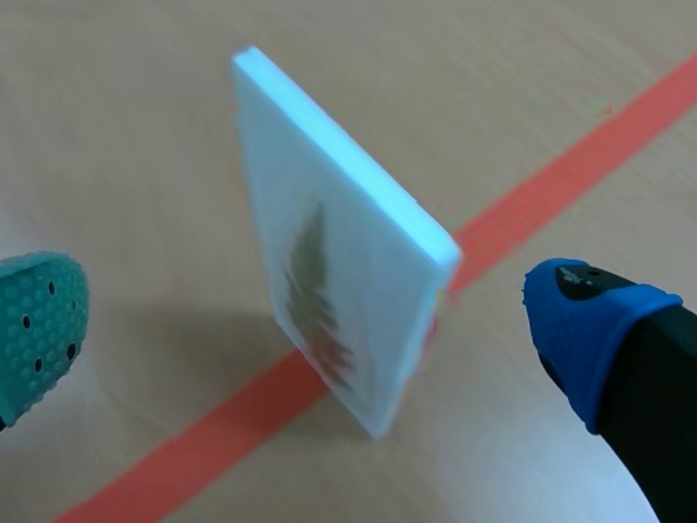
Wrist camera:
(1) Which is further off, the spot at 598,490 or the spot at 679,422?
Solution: That would be the spot at 598,490.
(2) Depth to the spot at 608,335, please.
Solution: It's 8.6 cm away.
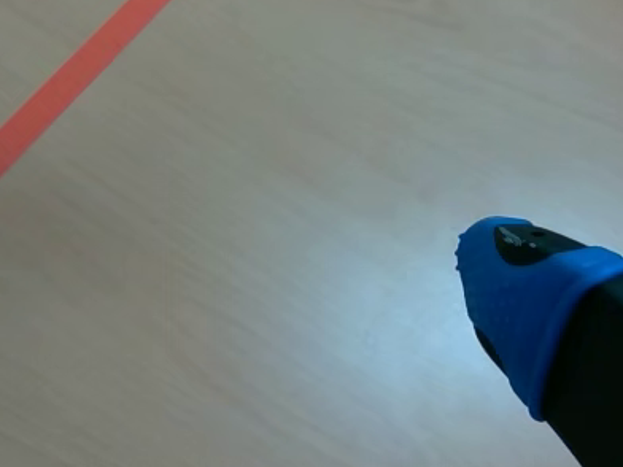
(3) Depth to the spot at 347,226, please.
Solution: It's 32.0 cm away.
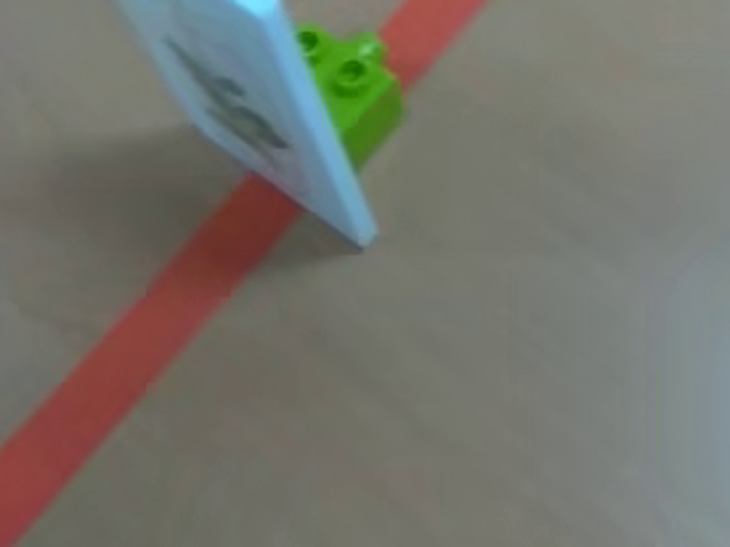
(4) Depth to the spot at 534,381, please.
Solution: It's 25.6 cm away.
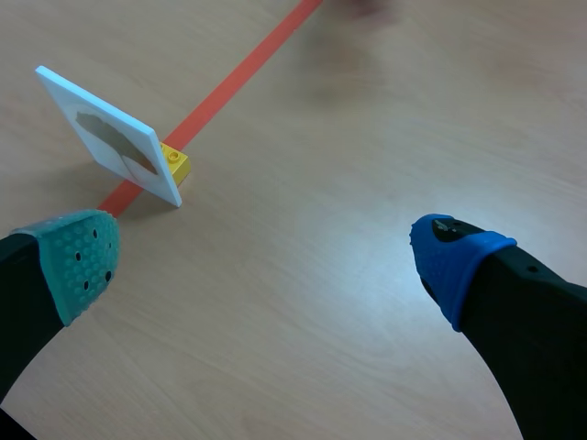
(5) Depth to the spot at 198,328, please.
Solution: It's 26.9 cm away.
